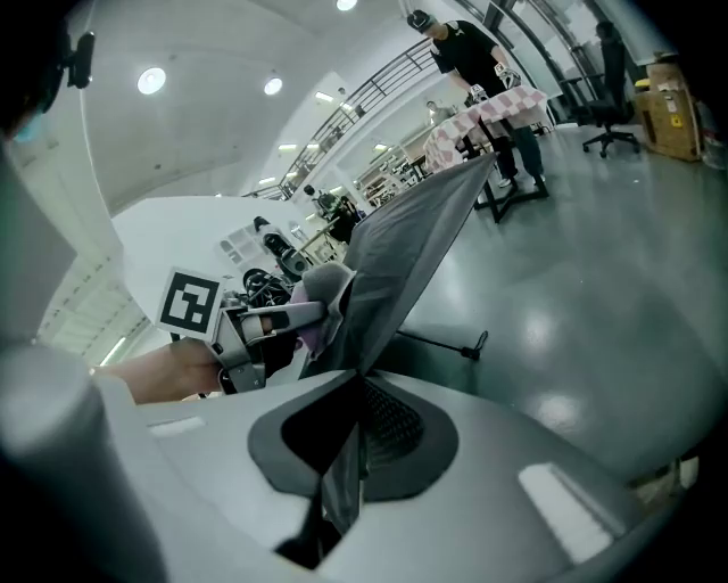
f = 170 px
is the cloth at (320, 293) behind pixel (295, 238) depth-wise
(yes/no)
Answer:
No.
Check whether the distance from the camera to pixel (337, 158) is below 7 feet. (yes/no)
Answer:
No.
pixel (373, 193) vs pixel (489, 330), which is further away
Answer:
pixel (373, 193)
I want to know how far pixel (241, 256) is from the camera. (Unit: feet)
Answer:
Roughly 9.4 feet from the viewpoint.
